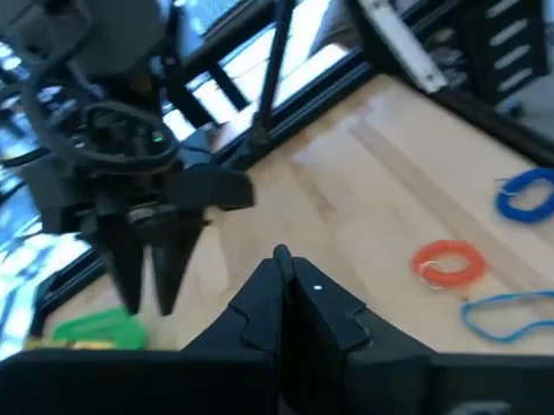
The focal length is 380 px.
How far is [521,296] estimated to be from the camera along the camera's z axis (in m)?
0.299

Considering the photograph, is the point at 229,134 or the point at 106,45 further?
the point at 229,134

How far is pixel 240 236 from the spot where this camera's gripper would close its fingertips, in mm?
403

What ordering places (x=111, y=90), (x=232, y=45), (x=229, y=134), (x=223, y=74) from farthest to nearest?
(x=223, y=74) → (x=232, y=45) → (x=229, y=134) → (x=111, y=90)

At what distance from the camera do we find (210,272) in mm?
497

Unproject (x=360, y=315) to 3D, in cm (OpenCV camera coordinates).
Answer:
(1.6, 2.1, 7.2)

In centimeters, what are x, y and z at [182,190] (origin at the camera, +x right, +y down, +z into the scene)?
(-6.0, -1.1, 23.4)

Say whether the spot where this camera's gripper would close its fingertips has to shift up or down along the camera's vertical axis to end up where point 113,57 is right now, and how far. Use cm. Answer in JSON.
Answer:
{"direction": "up", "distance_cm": 11.0}

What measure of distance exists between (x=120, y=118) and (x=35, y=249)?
347.3 cm

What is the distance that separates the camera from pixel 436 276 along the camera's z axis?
1.113 feet

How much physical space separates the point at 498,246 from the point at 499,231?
0.016 m

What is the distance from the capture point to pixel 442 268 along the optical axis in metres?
0.343

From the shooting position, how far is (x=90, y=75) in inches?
8.49

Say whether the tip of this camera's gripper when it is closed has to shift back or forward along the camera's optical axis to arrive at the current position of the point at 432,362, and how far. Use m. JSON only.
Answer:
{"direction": "back", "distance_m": 0.072}

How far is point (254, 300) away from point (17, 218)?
378.8 centimetres

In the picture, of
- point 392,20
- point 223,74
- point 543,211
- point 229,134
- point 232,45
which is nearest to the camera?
point 543,211

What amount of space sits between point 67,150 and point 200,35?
794 mm

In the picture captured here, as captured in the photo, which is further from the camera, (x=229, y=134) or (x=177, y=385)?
(x=229, y=134)

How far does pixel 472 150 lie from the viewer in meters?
0.403

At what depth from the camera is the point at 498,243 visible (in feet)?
1.088

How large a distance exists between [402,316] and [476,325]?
0.186 feet

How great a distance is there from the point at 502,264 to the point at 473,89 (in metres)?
0.406

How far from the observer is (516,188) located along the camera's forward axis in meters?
0.345

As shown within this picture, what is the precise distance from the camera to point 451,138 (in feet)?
1.400

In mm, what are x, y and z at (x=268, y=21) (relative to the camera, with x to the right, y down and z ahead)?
(-23, -441, 885)

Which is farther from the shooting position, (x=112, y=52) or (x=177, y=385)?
(x=112, y=52)

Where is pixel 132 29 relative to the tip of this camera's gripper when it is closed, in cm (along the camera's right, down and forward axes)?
(-8.7, -12.6, 10.5)
